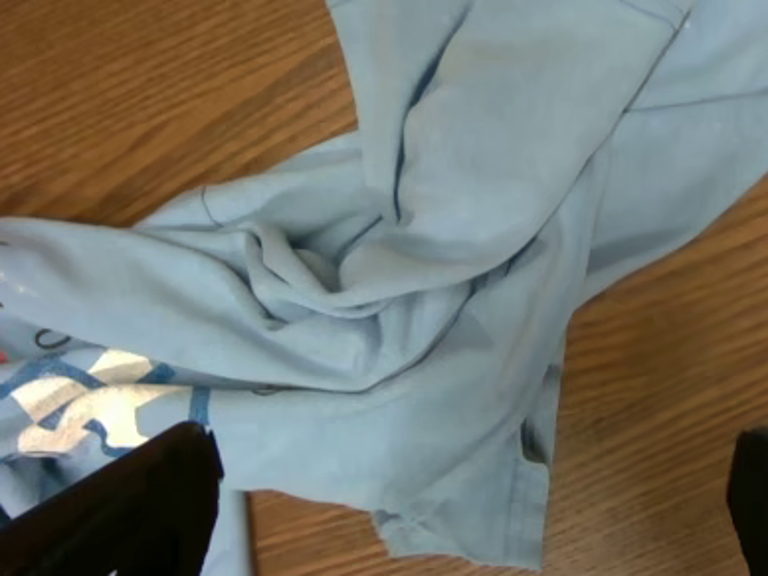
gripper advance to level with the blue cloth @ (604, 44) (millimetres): 208
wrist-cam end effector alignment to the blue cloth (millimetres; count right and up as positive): (+54, +27)
